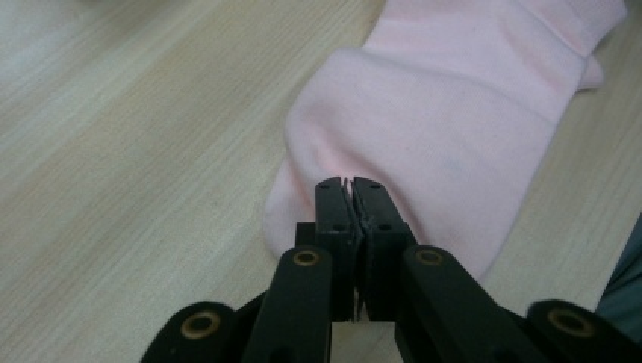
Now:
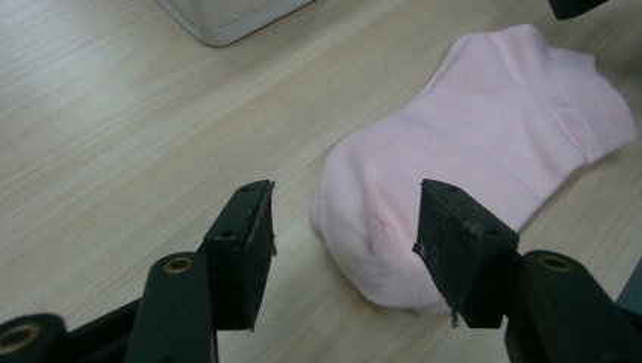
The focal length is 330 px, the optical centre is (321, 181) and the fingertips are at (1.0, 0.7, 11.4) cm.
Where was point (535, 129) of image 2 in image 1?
[519, 39]
